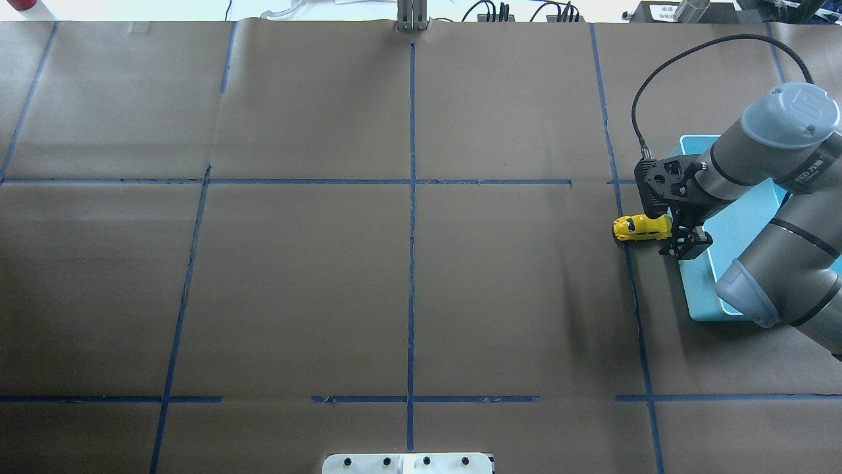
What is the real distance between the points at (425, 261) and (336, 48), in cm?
53.0
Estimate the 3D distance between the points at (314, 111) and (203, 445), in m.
0.64
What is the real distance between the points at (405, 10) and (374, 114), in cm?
24.7
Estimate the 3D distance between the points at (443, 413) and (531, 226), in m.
0.37
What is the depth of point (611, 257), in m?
0.85
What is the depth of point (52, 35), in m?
1.02
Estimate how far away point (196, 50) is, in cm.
101.1
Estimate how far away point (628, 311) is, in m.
0.81
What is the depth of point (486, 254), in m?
0.85
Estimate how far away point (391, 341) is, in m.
0.79
